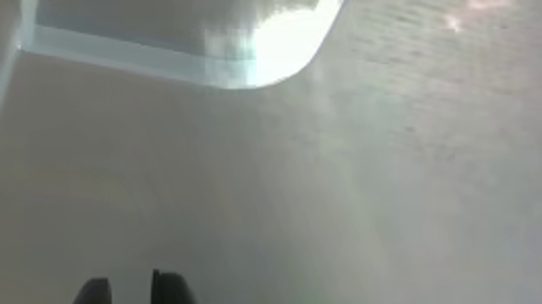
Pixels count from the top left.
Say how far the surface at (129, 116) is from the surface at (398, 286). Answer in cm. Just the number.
12.8
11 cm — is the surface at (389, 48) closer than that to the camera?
no
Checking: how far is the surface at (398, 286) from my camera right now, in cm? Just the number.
26.4
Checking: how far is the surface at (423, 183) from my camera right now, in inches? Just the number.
8.7
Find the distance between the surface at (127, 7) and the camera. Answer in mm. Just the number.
155
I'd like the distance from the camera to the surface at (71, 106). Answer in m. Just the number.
0.177
